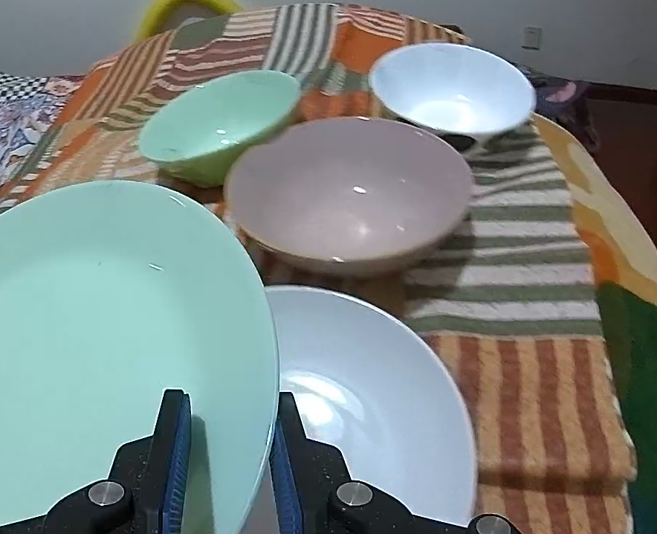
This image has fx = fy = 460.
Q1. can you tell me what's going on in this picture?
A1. a gripper is holding a plate above a striped, patchwork-style cloth with another plate and several bowls sitting on it.

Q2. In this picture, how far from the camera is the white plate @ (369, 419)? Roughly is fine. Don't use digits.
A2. Twenty-two centimetres

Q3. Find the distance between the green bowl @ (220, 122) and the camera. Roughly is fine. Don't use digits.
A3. Forty centimetres

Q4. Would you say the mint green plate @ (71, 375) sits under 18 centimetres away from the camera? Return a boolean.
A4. True

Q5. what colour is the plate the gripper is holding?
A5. it's a pale mint green.

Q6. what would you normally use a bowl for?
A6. it's normally used for holding or serving food like soup, cereal or salad.

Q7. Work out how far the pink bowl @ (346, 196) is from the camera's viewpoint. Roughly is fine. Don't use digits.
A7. Thirty-three centimetres

